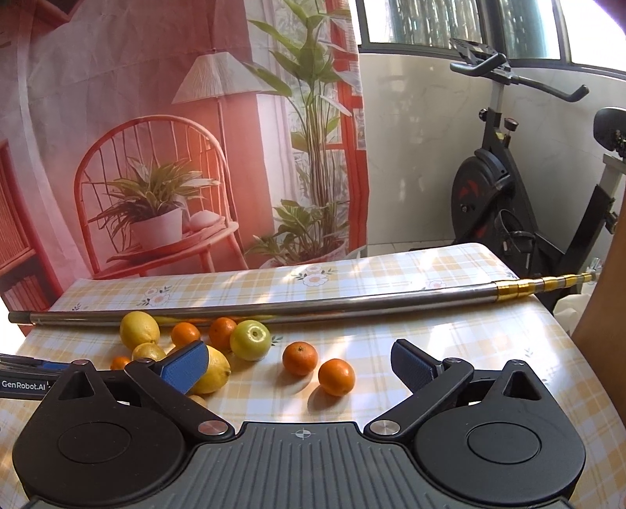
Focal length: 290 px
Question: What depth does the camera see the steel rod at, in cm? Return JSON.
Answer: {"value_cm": 35.8}

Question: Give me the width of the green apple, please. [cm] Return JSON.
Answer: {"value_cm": 4.5}

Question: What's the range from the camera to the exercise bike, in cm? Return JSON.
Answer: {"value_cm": 91.6}

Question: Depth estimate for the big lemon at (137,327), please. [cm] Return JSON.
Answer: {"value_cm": 32.9}

